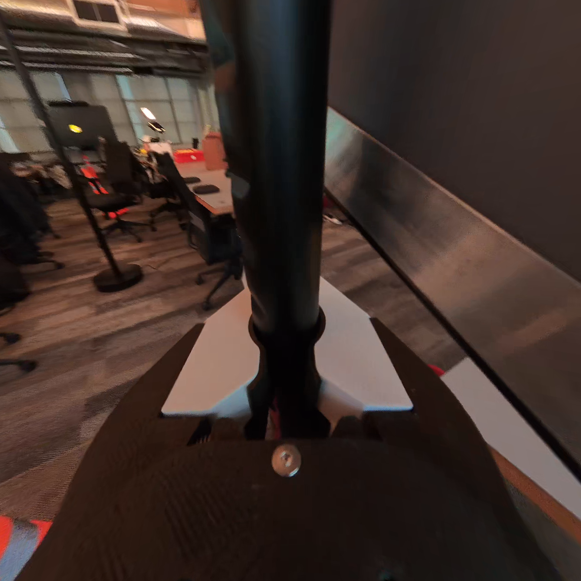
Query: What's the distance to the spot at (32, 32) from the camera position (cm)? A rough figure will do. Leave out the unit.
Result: 466
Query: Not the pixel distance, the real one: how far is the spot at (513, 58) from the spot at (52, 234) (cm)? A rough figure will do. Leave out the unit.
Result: 465
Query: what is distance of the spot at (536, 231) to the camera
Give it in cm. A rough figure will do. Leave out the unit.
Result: 6
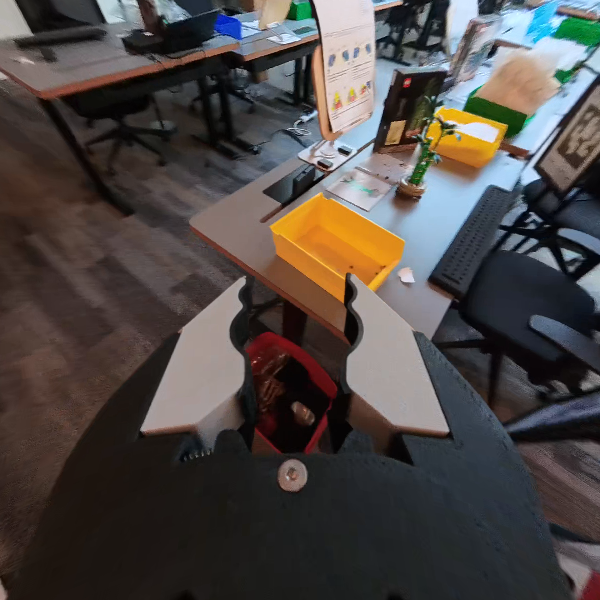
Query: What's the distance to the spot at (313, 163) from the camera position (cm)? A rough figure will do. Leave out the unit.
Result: 99
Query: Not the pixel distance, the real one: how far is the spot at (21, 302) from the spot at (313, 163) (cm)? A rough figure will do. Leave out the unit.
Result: 170
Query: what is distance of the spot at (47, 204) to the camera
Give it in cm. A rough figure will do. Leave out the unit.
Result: 178
